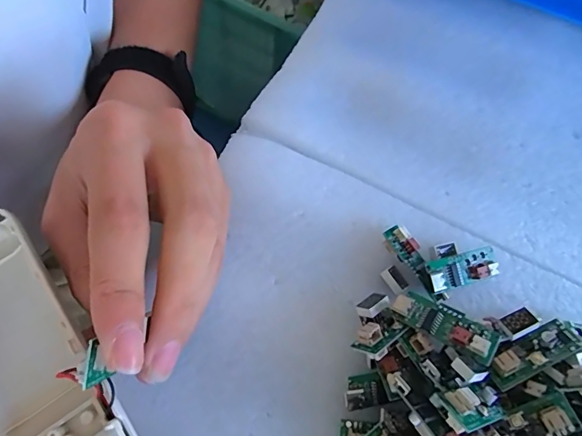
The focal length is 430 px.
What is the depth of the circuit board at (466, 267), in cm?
19.3
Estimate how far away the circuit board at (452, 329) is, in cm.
17.1
